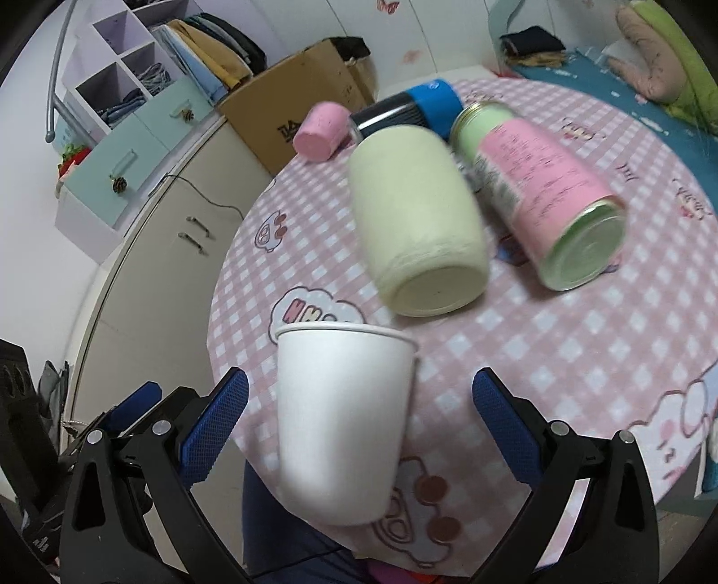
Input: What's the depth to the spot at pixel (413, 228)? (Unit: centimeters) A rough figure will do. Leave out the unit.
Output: 12
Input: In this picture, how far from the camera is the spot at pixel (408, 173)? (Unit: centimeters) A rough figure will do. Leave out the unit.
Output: 14
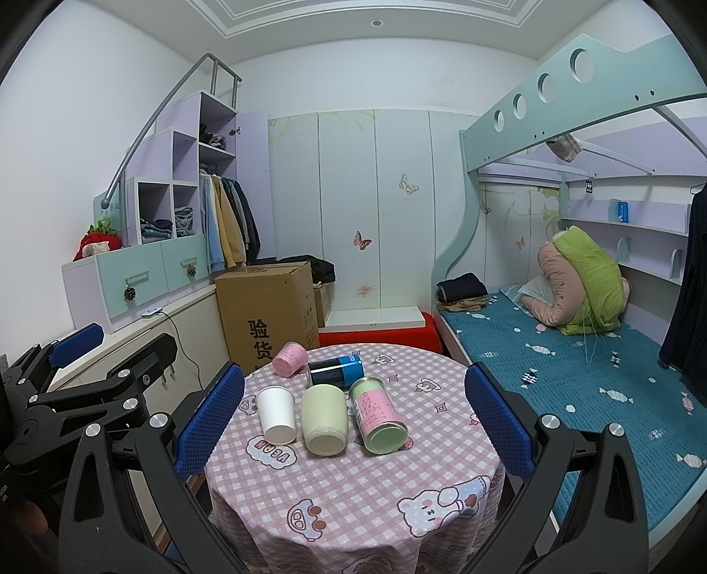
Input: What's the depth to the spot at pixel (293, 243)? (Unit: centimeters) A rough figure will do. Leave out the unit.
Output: 193
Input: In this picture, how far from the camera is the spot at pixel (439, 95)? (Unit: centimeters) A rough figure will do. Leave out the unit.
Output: 161
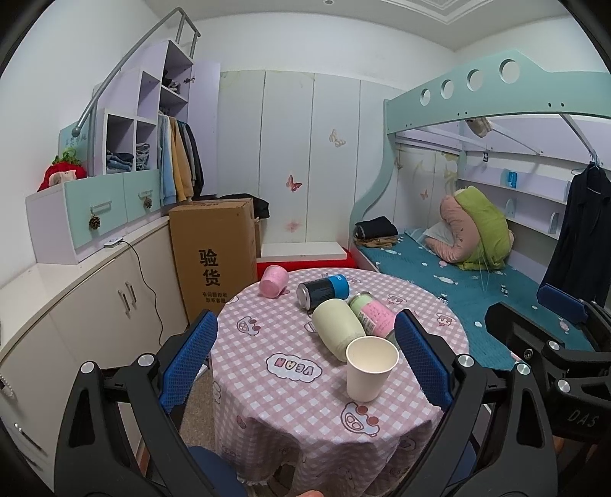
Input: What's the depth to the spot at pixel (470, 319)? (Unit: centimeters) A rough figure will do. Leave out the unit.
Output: 87
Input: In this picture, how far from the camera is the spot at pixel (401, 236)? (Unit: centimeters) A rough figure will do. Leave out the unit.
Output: 206
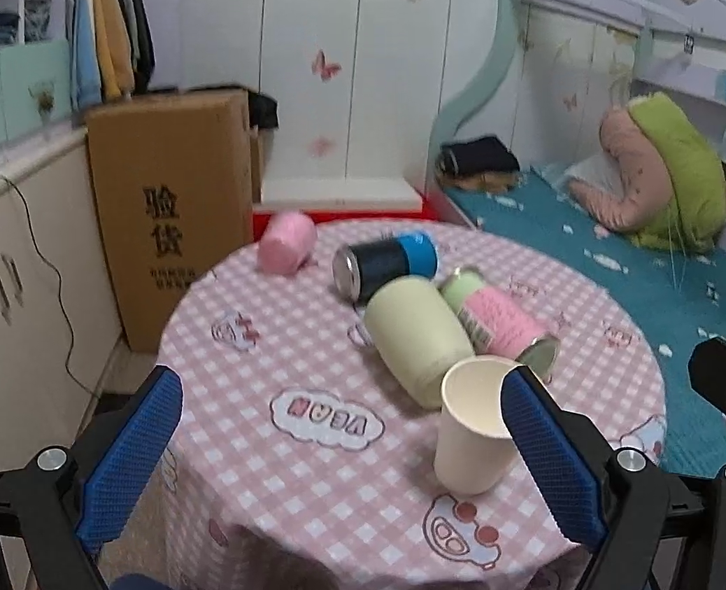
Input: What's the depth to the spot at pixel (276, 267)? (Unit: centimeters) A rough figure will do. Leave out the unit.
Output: 54
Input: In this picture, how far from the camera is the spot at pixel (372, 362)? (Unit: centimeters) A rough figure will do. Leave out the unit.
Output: 42
